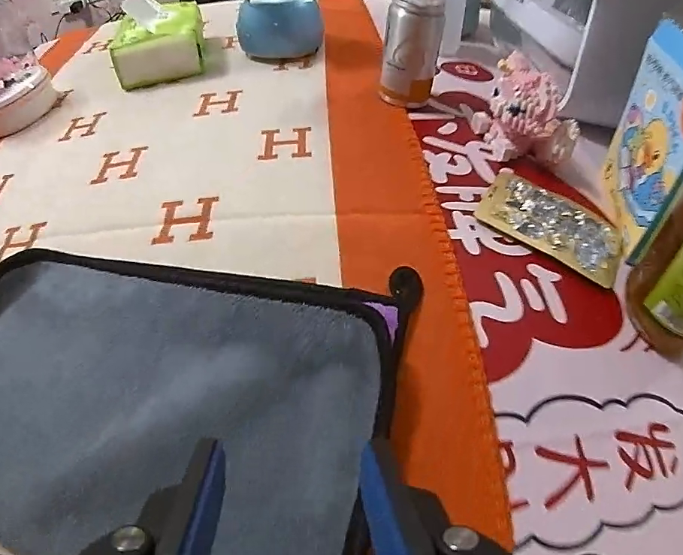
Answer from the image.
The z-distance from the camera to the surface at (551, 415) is 23.4 cm.
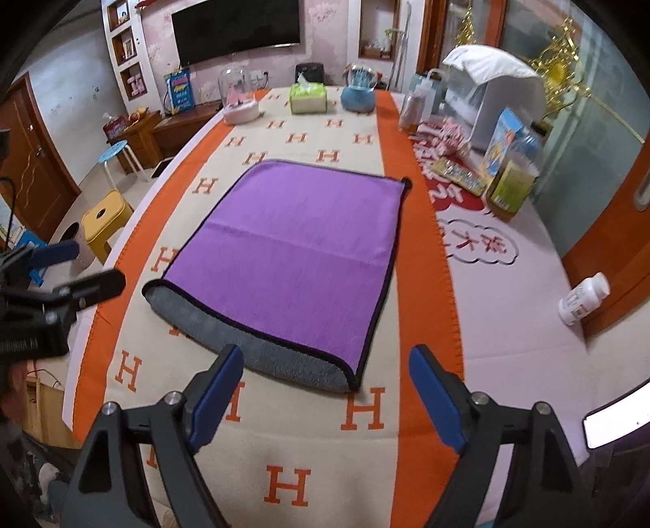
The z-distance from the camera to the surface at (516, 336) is 26.0 cm.
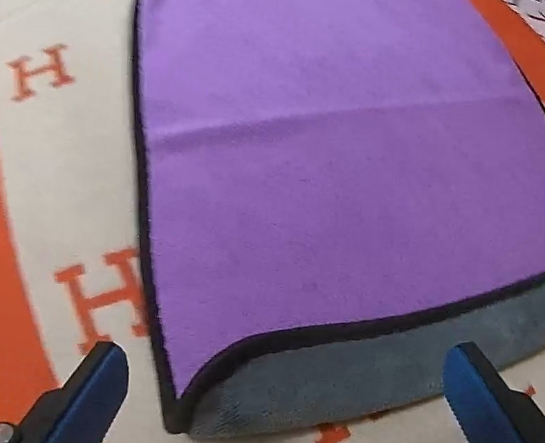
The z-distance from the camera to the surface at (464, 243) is 21.7 cm.
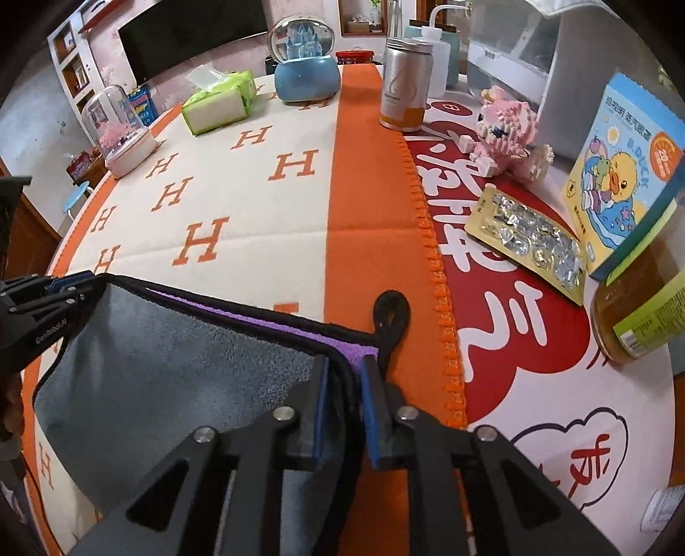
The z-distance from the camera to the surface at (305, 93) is 29.3 cm.
